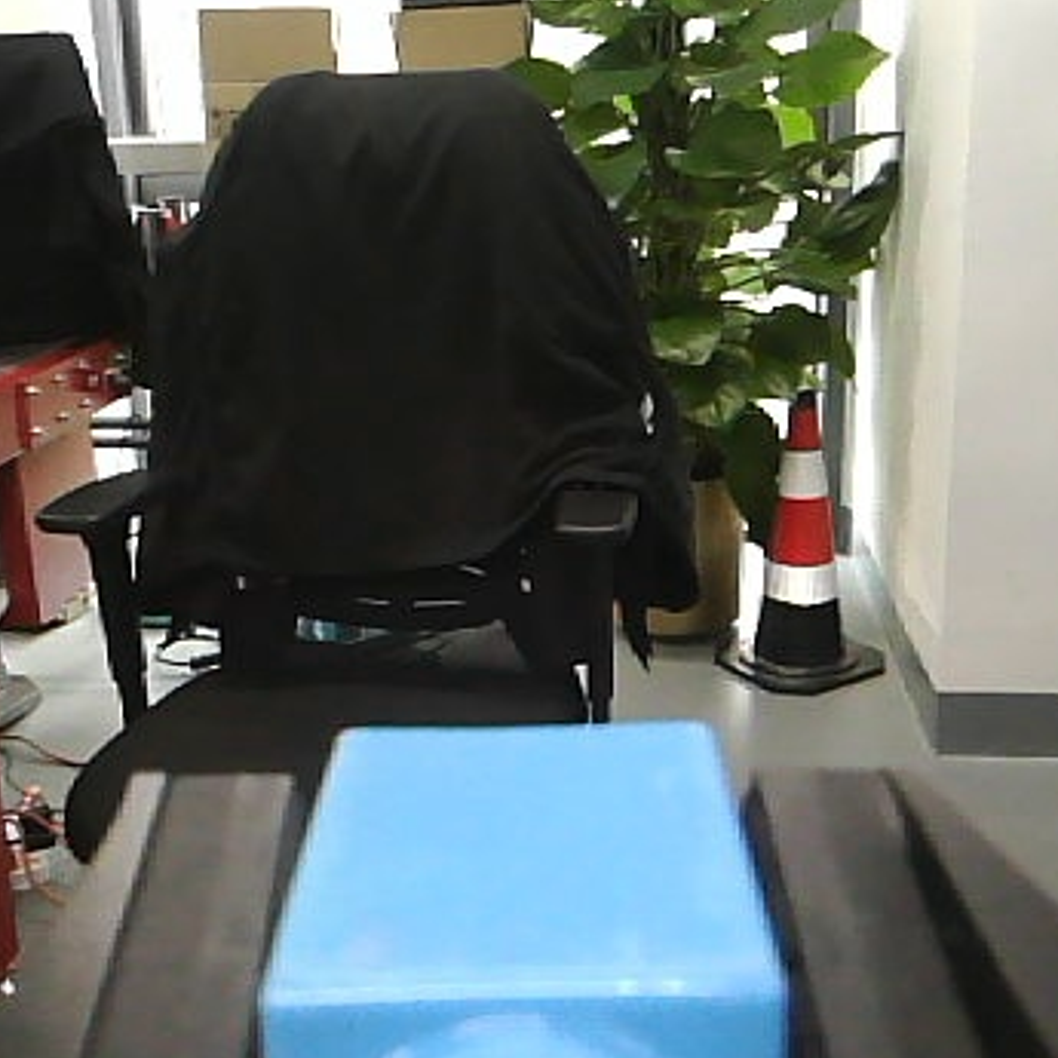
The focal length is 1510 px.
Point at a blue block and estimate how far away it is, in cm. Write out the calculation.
Position in the image: (525, 989)
Edges: (265, 990), (783, 990)
Apparent size = 783 − 265 = 518 px
Physical size ≈ 2.8 cm
Depth = focal length × physical size ÷ apparent size = 1510 × 2.8 ÷ 518 = 8.2 cm
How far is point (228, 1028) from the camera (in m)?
0.080
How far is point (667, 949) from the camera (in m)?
0.083
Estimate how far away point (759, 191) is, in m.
2.644
